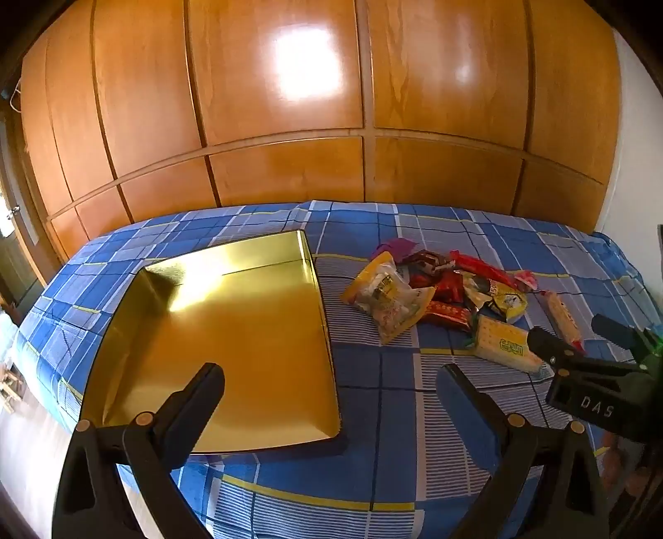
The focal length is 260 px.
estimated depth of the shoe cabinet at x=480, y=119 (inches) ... not found
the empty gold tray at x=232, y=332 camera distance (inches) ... 11.1
